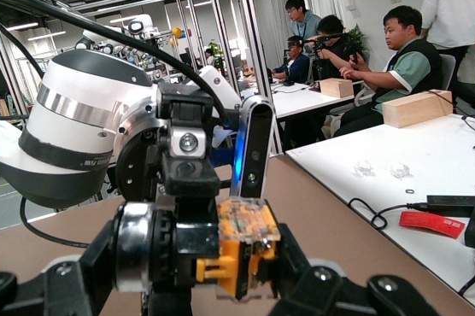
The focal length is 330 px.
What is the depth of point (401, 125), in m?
1.30
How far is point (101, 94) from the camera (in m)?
0.29
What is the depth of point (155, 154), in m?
0.18
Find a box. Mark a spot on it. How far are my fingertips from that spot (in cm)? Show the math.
Where the fingertips would meet: at (200, 236), depth ~ 16.4 cm
Box: at (419, 108), depth ~ 130.3 cm
Forward = object depth - fingertip depth = 130.3 - 16.4 = 113.9 cm
Right of the fingertips ~ 79.1 cm
Down from the fingertips ~ -9.1 cm
Total distance = sqrt(forward**2 + right**2 + down**2) = sqrt(113.9**2 + 79.1**2 + (-9.1)**2) = 139.0 cm
